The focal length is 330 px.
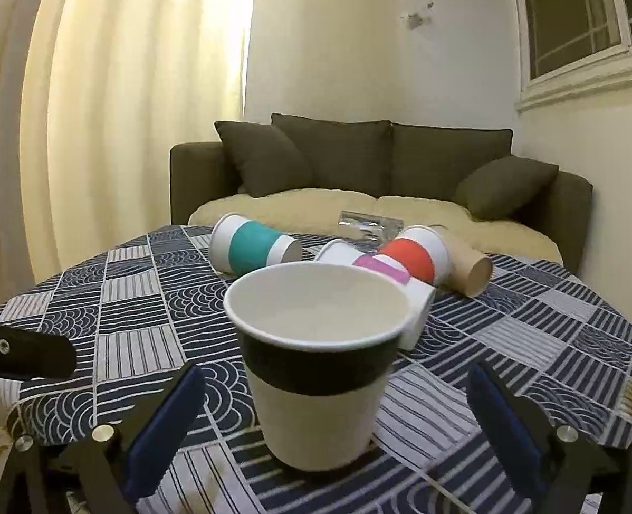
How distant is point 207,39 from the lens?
1240 mm

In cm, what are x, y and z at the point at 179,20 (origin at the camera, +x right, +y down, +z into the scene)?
(-59.3, -101.3, 101.7)

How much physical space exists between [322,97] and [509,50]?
0.98m

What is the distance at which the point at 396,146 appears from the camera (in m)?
1.31

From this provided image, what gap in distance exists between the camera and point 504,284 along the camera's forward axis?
15.06 inches

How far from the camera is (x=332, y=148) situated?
4.297 feet

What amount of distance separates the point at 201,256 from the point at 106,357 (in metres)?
0.26

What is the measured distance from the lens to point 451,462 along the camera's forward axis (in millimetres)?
133

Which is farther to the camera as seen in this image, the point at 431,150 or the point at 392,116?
the point at 392,116

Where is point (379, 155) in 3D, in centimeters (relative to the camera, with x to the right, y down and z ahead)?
(26.5, -43.4, 131.4)

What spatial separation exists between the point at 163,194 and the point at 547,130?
1.55 m

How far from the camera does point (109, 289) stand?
333 mm

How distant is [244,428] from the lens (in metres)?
0.16

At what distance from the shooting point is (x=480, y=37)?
114.7 centimetres

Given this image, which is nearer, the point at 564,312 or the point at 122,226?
the point at 564,312

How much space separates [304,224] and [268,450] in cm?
79.1

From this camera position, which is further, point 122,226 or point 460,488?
point 122,226

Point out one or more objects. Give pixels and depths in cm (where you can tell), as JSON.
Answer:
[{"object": "patterned tablecloth", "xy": [522, 328], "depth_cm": 27.0}, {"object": "black-banded white paper cup", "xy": [319, 365], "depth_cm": 9.9}, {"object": "dark sofa", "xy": [380, 164], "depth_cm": 132.1}, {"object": "brown paper cup", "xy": [469, 265], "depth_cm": 32.0}, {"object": "clear glass", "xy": [369, 225]}]
